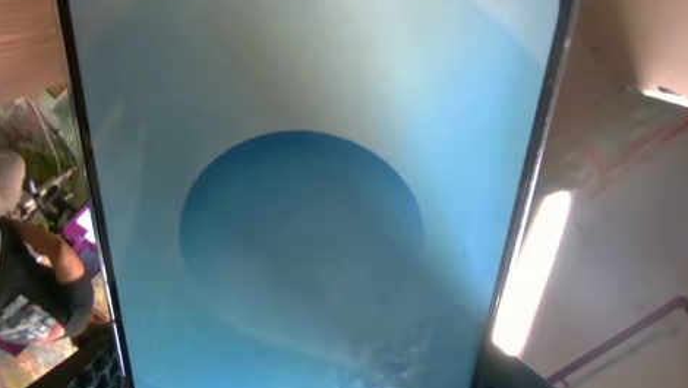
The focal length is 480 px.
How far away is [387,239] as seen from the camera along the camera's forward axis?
0.083 meters

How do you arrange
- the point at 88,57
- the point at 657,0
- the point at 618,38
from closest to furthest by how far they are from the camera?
the point at 88,57 → the point at 657,0 → the point at 618,38

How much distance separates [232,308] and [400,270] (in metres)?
0.032

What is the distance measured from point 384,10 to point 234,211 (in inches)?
1.54

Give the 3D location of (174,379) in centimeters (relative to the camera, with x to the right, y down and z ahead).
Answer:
(-3.4, 3.7, 9.2)

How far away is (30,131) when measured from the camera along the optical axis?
2109mm

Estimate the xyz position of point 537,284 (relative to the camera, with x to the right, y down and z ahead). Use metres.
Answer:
(0.887, 0.418, 2.261)

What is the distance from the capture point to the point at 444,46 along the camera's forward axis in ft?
0.230

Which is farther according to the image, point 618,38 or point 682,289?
point 682,289

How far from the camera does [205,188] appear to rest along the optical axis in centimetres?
7.7

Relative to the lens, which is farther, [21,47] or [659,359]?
[659,359]

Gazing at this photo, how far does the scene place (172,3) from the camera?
0.065 metres

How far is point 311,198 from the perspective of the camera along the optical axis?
0.079 meters

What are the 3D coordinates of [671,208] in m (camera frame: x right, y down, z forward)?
(1.618, 0.073, 2.487)

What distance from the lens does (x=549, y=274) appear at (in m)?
2.480

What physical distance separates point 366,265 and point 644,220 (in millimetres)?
2860

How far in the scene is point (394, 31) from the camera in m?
0.068

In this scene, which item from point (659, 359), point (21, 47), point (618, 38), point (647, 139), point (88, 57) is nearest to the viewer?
point (88, 57)

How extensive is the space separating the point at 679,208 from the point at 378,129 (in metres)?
2.907

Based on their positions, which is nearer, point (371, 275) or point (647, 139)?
point (371, 275)

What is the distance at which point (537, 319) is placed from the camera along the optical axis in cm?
249.4
